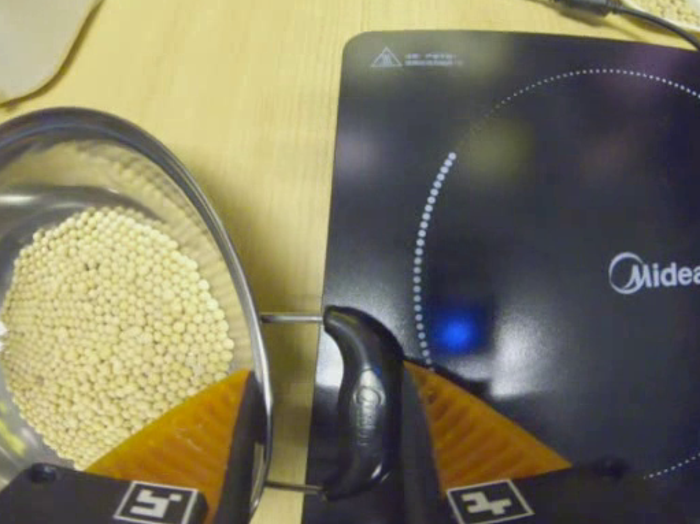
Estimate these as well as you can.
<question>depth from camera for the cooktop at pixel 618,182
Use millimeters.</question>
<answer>164 mm</answer>
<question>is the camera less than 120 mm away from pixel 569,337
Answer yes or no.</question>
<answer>No</answer>
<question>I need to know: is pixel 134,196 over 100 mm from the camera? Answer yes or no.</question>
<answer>Yes</answer>
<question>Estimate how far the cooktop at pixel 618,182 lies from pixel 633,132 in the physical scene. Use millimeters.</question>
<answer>32 mm</answer>
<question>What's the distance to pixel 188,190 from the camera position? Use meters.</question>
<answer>0.154 m</answer>
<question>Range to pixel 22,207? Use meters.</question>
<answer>0.207 m</answer>
